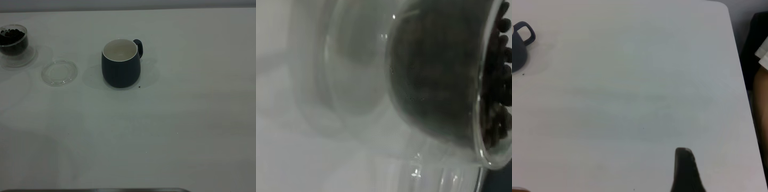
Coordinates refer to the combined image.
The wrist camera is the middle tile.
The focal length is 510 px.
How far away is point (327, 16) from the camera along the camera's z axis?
0.234 metres

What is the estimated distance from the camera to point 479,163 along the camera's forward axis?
0.215 metres

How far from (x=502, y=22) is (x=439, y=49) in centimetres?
3.0

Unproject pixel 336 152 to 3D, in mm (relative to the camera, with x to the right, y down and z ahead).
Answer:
(-24, 29, 262)

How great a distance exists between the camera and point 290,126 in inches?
9.02

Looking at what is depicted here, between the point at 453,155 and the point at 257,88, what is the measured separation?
3.35 inches

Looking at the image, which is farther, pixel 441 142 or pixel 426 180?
pixel 426 180

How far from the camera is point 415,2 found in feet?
0.691

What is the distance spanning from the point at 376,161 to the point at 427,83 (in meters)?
0.110

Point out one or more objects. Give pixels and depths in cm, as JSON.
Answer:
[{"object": "beans", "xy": [498, 83], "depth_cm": 20.5}]

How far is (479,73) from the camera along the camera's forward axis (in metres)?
0.183

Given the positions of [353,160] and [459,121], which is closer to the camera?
[459,121]

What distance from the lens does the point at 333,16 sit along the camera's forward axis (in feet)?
0.780

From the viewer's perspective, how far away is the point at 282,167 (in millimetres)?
230

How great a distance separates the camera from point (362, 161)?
28.4cm

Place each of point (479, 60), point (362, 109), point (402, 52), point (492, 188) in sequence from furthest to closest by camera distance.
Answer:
point (492, 188) → point (362, 109) → point (402, 52) → point (479, 60)

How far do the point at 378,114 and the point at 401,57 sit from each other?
0.087 m

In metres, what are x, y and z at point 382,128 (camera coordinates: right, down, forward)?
(-0.001, 0.019, 0.296)
